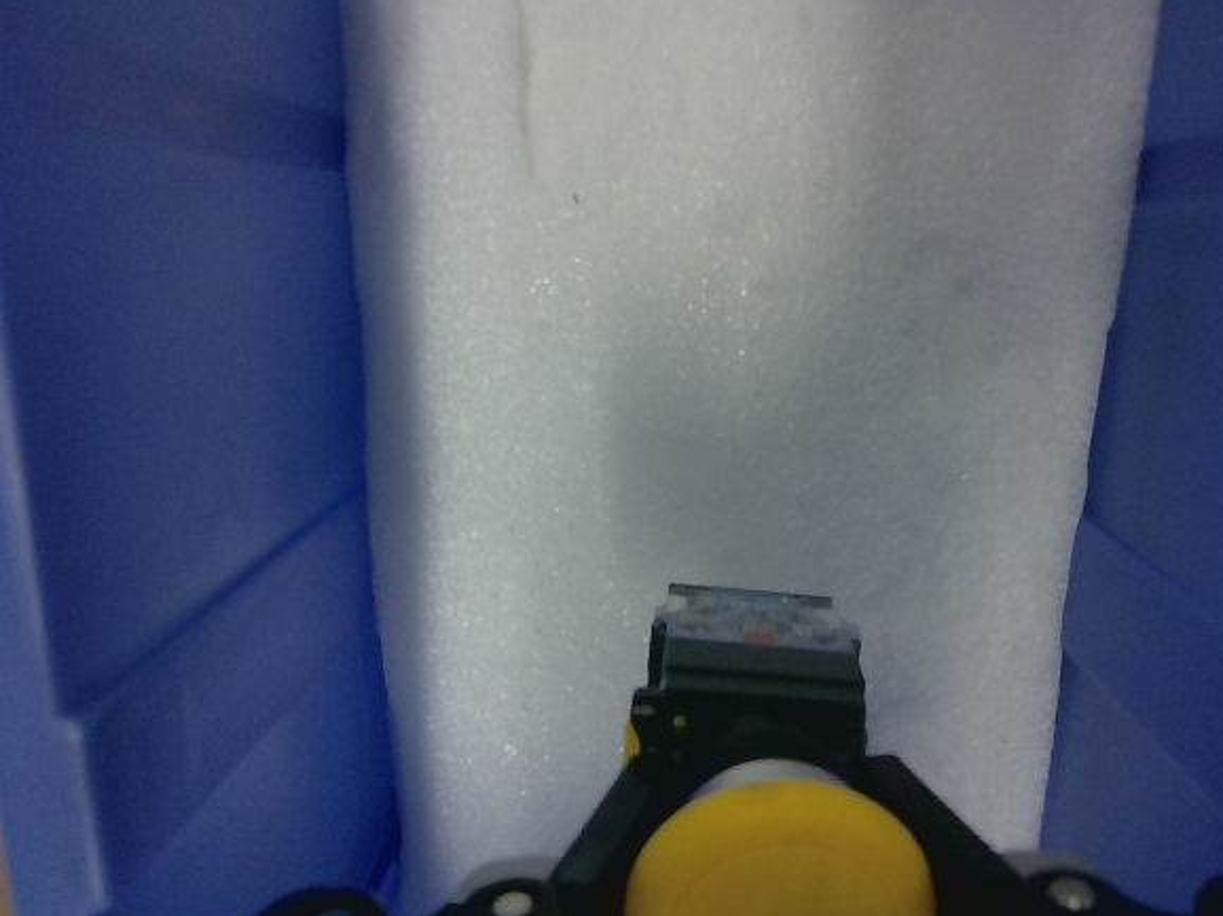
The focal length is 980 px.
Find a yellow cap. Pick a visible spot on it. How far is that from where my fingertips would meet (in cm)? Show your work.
Where the fingertips would meet: at (758, 806), depth ≈ 16.0 cm
Yellow cap: at (773, 868), depth ≈ 11.7 cm
Ahead = object depth - fingertip depth = 11.7 - 16.0 = -4.3 cm
Right of the fingertips ≈ -0.2 cm
Down from the fingertips ≈ -0.8 cm
Total distance = sqrt(ahead^2 + right^2 + down^2) = sqrt((-4.3)^2 + (-0.2)^2 + (-0.8)^2) = 4.4 cm
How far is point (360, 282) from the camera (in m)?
0.218
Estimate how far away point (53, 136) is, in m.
0.124
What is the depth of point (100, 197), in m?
0.134
